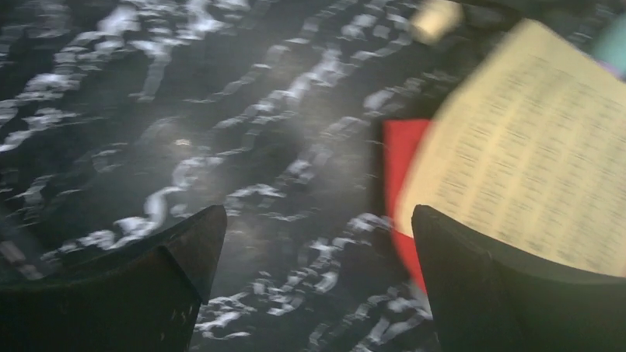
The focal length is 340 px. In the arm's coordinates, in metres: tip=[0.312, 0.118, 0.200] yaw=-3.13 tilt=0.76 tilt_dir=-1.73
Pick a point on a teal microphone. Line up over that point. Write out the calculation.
Teal microphone: at (624, 45)
Where the gripper would land: (288, 165)
Error right in the image ≈ 0.328 m
Error up in the image ≈ 0.115 m
Image right, in the arm's axes = (cos(yaw), sin(yaw)) = (cos(-3.13), sin(-3.13)) = (-1.000, -0.012)
Image up, in the arm's axes = (-sin(yaw), cos(yaw)) = (0.012, -1.000)
Move = error right × image right + error up × image up = 0.328 × (-1.000, -0.012) + 0.115 × (0.012, -1.000) = (-0.327, -0.119) m
New position = tip + move = (0.312, 0.118) + (-0.327, -0.119) = (-0.015, -0.001) m
Length of the move = √((-0.327)² + (-0.119)²) = 0.348 m
Lined up already (within 0.02 m)? 0.348 ≥ 0.02, so no
